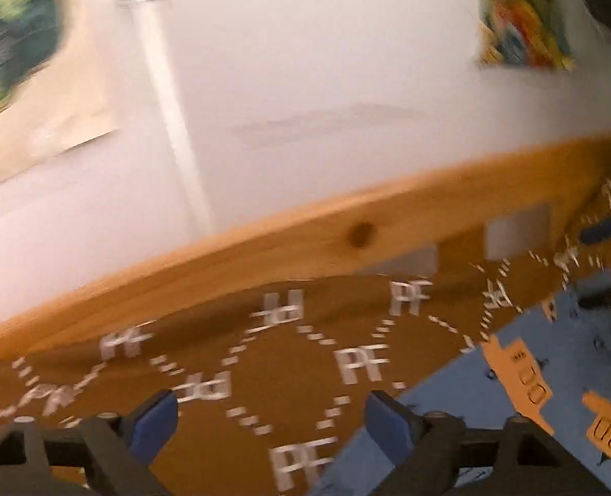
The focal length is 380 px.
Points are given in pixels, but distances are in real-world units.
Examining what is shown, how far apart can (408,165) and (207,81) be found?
0.628ft

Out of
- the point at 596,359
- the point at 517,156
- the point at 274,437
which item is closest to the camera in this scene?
the point at 274,437

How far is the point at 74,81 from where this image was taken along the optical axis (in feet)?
0.73

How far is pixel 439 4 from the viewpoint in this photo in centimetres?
31.5

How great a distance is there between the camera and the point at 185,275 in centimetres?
23.4

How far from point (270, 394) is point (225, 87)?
221 mm

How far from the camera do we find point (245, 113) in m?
0.28

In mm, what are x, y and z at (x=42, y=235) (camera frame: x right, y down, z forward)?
(-199, -17, 243)

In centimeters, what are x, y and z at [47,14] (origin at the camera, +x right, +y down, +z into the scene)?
(-18.2, -18.6, 19.7)

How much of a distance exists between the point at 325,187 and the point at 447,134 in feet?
0.47

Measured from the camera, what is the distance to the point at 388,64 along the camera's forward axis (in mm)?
314

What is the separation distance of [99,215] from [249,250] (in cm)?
12.2

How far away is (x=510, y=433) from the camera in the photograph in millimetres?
80

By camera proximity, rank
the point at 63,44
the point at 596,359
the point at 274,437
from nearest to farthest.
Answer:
the point at 274,437 < the point at 63,44 < the point at 596,359

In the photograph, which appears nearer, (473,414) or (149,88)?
(473,414)

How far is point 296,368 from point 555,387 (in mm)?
199

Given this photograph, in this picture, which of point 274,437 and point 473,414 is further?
point 473,414

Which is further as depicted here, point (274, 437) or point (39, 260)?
point (39, 260)

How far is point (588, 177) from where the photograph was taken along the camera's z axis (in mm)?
364

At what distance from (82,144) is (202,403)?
0.20 m

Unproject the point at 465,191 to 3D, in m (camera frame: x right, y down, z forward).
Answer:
(0.134, -0.050, 0.299)

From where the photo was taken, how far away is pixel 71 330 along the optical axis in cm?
20.9

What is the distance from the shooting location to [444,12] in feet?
1.05
